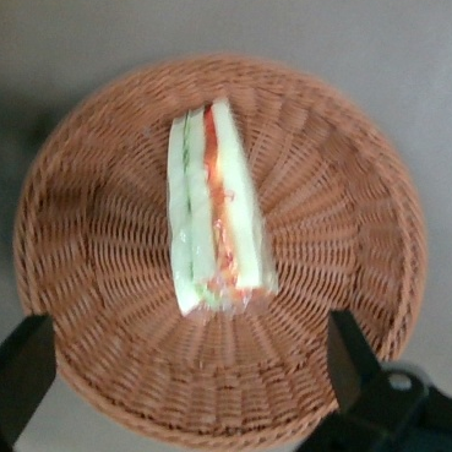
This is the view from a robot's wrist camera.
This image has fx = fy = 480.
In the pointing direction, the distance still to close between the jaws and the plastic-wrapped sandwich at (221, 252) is 10 centimeters.
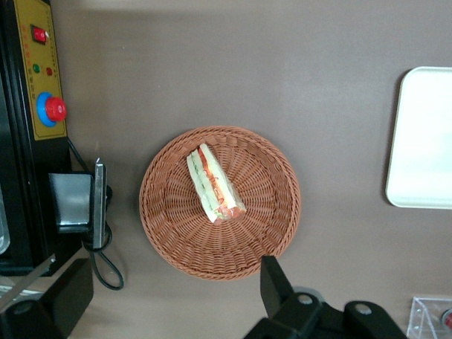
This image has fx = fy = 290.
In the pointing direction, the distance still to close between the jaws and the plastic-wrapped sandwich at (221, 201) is 28 centimeters.
